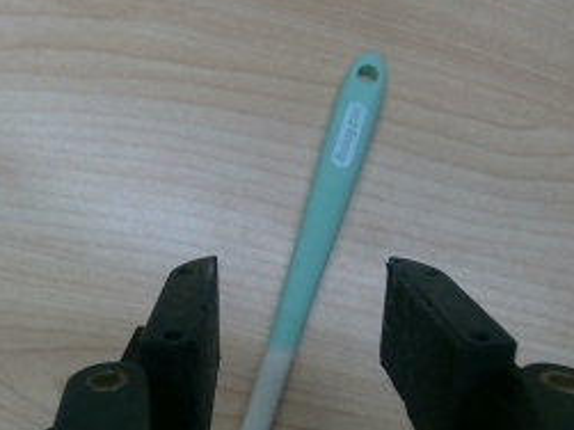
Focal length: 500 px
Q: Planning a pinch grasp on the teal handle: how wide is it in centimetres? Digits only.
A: 1.3
